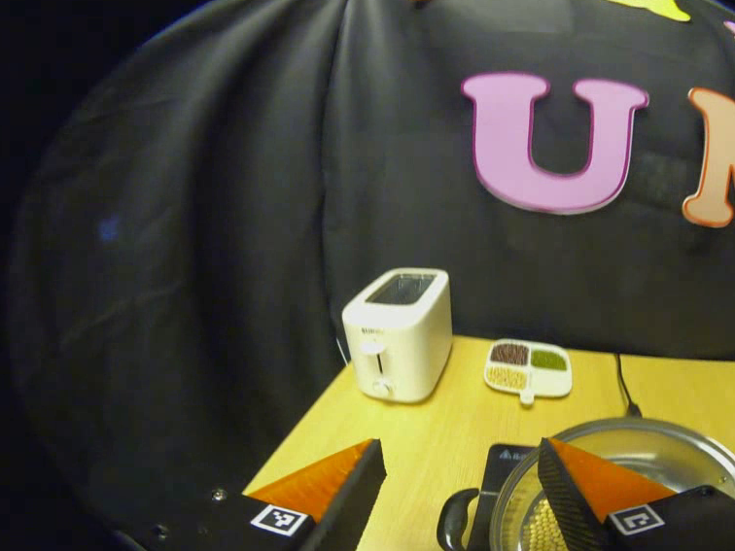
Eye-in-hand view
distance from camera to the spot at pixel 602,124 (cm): 34.2
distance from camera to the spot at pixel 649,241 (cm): 36.3
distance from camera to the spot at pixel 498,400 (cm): 40.7
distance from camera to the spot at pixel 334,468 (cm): 10.5
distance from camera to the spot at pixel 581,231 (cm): 43.0
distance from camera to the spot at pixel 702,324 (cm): 33.5
